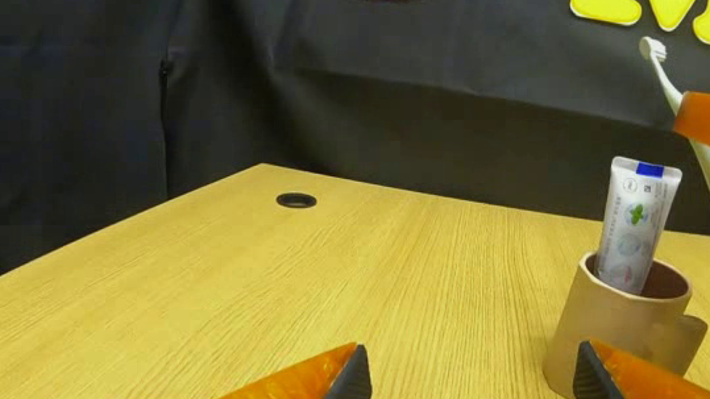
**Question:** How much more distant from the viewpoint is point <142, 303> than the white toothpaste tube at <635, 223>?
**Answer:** Depth difference is 9.3 centimetres.

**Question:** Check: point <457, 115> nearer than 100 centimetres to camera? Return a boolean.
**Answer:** True

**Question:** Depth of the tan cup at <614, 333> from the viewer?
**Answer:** Close to 18.1 centimetres.

